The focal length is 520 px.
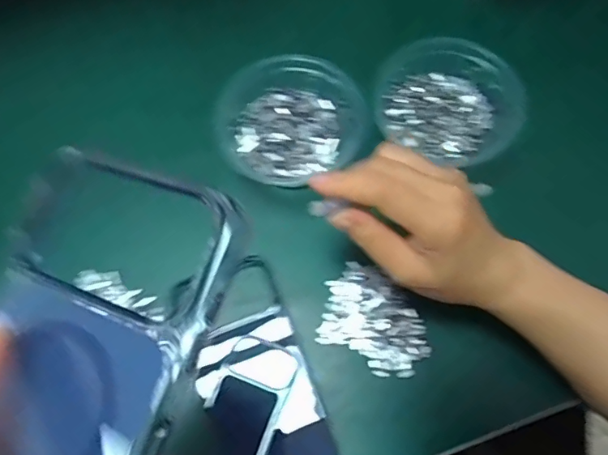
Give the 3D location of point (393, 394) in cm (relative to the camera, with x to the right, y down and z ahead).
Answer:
(6.6, 12.3, 38.2)

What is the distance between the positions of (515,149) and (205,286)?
1.265ft

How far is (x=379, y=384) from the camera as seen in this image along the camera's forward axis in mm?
384

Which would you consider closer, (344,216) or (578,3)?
(344,216)

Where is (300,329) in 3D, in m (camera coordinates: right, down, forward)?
(-0.003, 0.078, 0.396)

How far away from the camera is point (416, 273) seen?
315 mm

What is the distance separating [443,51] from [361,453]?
1.064 feet

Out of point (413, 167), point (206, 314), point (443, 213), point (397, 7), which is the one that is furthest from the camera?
point (397, 7)

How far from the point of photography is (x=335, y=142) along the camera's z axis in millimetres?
432

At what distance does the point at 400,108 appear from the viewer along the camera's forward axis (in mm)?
428

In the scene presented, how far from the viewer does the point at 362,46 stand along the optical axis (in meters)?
0.694

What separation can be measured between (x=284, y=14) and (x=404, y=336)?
0.506 m

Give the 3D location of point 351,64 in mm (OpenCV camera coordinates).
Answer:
(66, -227, 725)

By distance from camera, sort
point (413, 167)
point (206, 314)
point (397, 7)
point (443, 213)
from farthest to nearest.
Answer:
point (397, 7) > point (206, 314) > point (413, 167) > point (443, 213)

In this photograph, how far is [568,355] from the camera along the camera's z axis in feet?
1.116

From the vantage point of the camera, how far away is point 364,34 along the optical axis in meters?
0.677

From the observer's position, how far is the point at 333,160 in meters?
0.435

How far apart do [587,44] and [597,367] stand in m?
0.285

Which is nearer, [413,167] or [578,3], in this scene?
[413,167]

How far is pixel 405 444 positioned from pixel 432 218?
0.183 m

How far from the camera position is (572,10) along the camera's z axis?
0.436 m

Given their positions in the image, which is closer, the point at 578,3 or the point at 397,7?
the point at 578,3

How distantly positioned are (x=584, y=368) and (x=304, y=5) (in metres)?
0.559
